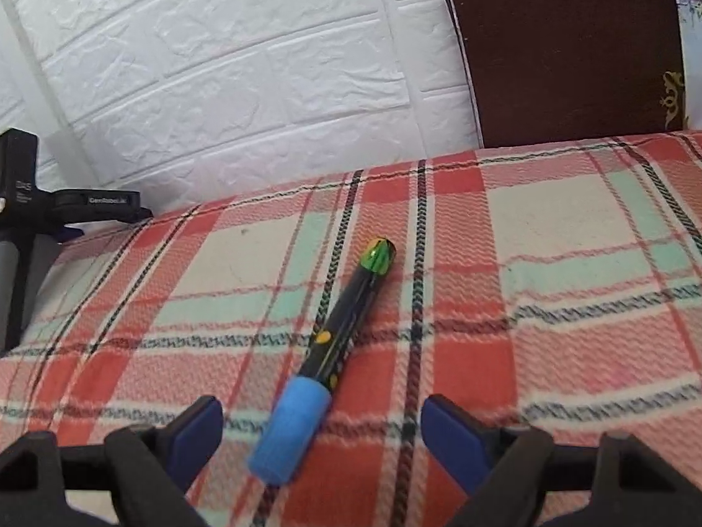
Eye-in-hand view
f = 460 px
The length of the blue cap is what (cm)?
Answer:
close to 4.2 cm
Pick the nearer of the blue cap and the black marker.
Answer:
The blue cap, I think.
What distance separates the blue cap at (294, 438) from the plaid cloth at (533, 243) (cm)?
Answer:
14.7 cm or so.
